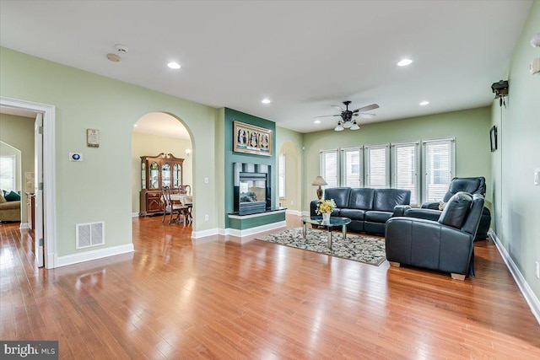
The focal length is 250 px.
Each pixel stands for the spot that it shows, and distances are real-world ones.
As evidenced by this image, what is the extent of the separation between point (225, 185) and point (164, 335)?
3.87 meters

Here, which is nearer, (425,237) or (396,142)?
(425,237)

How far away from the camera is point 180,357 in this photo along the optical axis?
171cm

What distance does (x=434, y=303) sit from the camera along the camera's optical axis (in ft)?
8.00

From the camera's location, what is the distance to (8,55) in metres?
3.08

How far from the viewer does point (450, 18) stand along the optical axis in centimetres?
250

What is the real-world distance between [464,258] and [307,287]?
1902 mm

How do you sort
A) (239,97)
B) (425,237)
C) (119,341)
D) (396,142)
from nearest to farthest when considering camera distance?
(119,341) < (425,237) < (239,97) < (396,142)

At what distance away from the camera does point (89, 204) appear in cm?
375

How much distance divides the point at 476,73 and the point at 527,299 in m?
3.17

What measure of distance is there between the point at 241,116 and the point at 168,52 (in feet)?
9.64

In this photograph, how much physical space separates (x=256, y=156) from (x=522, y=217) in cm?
494

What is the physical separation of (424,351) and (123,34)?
3998mm

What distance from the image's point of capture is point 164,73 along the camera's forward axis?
12.5 feet

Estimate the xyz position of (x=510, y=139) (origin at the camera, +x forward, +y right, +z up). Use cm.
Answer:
(331, 316, 53)

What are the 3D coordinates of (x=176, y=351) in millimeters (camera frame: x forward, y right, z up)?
(1756, -649, -1197)

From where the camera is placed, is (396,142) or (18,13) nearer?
(18,13)

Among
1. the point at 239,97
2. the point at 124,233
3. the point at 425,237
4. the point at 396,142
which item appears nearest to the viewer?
the point at 425,237

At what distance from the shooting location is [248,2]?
2.26m

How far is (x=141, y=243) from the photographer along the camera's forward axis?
4793 millimetres

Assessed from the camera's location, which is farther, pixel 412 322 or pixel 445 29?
pixel 445 29

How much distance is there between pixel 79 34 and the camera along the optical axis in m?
2.77

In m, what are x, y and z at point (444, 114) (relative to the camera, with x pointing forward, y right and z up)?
(6.10, 4.21, 1.59)
